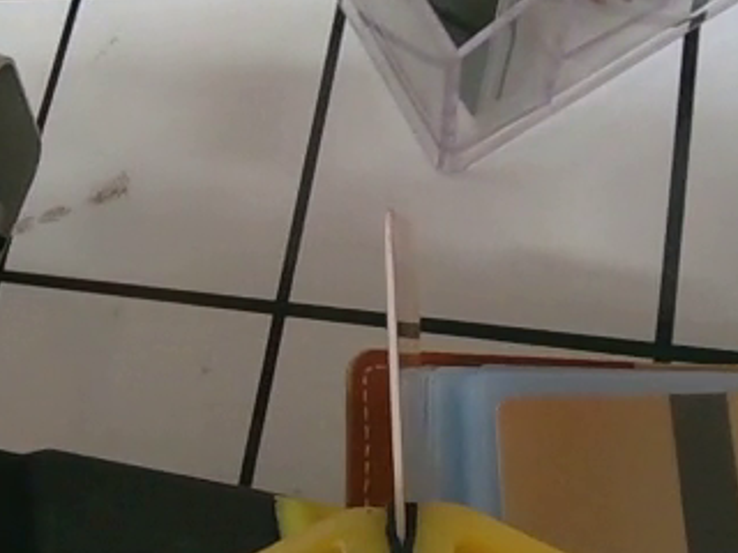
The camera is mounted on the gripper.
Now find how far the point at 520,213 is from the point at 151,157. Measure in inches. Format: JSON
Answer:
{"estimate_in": 4.6}
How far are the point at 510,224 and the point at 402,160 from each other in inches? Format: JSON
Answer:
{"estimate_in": 1.4}
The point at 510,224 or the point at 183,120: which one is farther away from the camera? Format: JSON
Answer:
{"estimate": "point at 183,120"}
